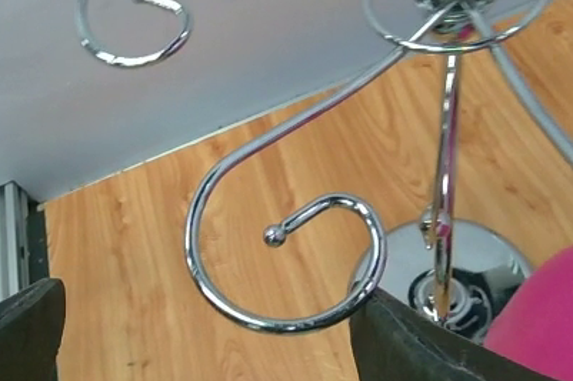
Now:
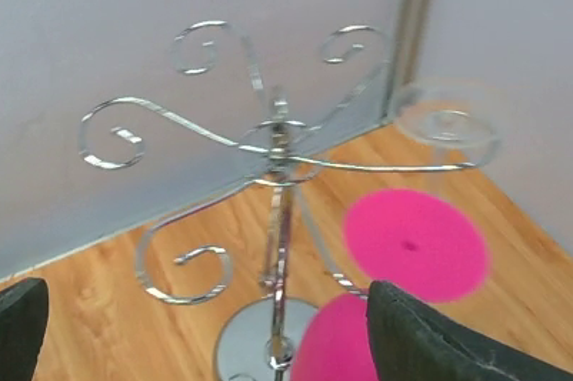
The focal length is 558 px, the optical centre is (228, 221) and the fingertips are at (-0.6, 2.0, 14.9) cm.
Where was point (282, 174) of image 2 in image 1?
[458, 29]
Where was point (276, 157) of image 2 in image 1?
out of view
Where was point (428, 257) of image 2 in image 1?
out of view
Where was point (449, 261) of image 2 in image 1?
out of view
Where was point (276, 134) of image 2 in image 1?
out of view
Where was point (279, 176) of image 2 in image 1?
[452, 33]
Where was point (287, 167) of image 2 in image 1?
[471, 12]
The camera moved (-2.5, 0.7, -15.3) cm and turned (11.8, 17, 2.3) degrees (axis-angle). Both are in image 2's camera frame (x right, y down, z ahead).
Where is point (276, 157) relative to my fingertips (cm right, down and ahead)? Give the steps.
In image 1: out of view, so can't triangulate
Depth ≈ 34.7 cm
Right of the camera = (x - centre x) × depth / focal length = (276 - 228) × 34.7 / 558 = 3.0 cm
Down from the camera = (y - centre y) × depth / focal length = (157 - 221) × 34.7 / 558 = -4.0 cm
Offset = (right, down, depth) - fingertips = (3.0, -4.0, 34.7) - (-0.6, 2.0, 14.9) = (3.6, -6.0, 19.8) cm
Between the fingers? no
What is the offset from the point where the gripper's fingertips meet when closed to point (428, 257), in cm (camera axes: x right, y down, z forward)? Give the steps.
In image 1: out of view, so can't triangulate
Depth ≈ 28.0 cm
Right of the camera = (x - centre x) × depth / focal length = (428 - 228) × 28.0 / 558 = 10.0 cm
Down from the camera = (y - centre y) × depth / focal length = (257 - 221) × 28.0 / 558 = 1.8 cm
Offset = (right, down, depth) - fingertips = (10.0, 1.8, 28.0) - (-0.6, 2.0, 14.9) = (10.6, -0.2, 13.1) cm
Between the fingers? no
